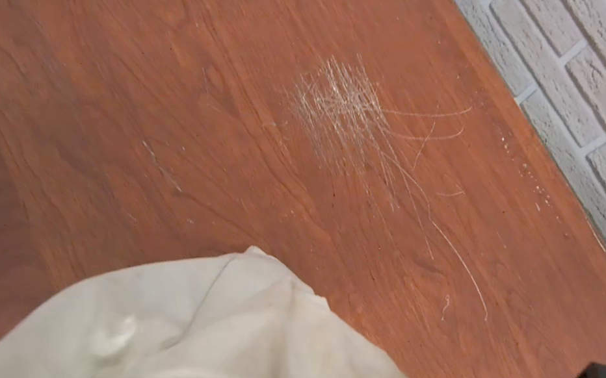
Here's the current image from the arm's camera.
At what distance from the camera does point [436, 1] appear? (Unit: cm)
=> I'd estimate 62.2 cm.
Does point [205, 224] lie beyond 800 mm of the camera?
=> No
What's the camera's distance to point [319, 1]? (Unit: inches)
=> 21.2 in or so.
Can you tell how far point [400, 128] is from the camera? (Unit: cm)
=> Depth: 49.6 cm.
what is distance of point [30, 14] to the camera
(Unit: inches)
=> I'd estimate 16.2 in.
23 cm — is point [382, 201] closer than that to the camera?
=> No
